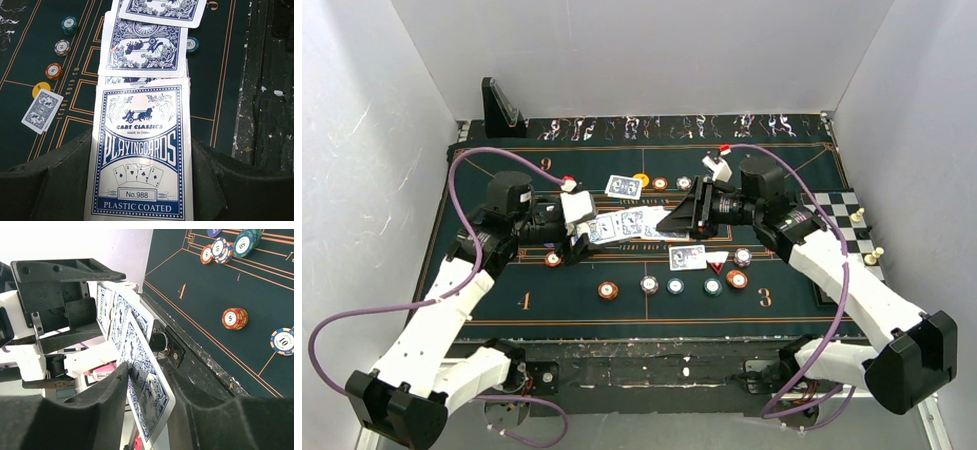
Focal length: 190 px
Which is the far one, point x=266, y=51 or the box @ x=141, y=153? Point x=266, y=51.
Which is the far one, point x=65, y=69 or point x=103, y=79? Point x=65, y=69.
Which is the far one, point x=79, y=40 or point x=251, y=133? Point x=79, y=40.
